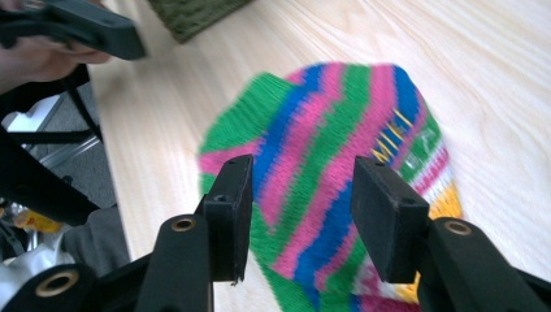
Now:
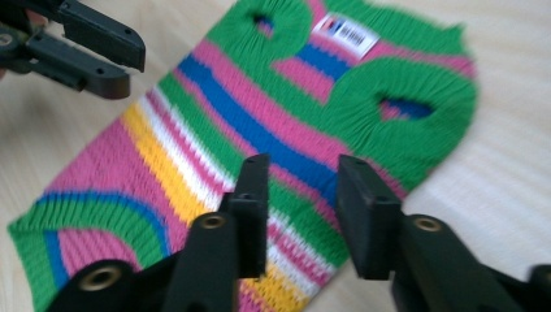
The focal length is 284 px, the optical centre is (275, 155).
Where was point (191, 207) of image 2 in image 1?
hidden
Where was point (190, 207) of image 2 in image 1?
hidden
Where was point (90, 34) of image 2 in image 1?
moved
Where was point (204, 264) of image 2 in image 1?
on the gripper
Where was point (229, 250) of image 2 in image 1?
on the gripper
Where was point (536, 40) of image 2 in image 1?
out of view
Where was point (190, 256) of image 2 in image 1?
on the gripper
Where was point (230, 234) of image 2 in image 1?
on the gripper
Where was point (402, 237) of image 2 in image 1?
on the gripper
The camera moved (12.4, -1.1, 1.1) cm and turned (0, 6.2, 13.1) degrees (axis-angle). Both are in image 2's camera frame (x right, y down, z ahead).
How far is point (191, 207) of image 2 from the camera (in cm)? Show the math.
Match in image 1: hidden, so can't triangulate
Depth ≈ 14.6 cm
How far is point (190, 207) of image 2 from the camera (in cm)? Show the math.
Match in image 1: hidden, so can't triangulate
Depth ≈ 14.6 cm
